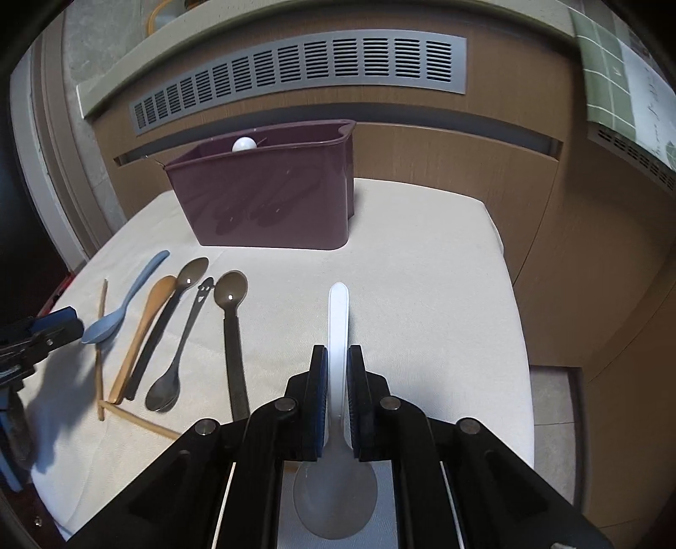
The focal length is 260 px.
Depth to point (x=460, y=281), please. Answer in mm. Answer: Approx. 206 mm
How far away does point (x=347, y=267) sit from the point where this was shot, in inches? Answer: Approx. 8.9 in
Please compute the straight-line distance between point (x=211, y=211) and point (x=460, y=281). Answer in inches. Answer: Approx. 9.6 in
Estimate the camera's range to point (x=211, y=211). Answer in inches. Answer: Approx. 9.2 in
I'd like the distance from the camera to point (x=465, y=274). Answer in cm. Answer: Approx. 21.1 cm
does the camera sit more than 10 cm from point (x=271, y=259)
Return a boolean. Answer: True
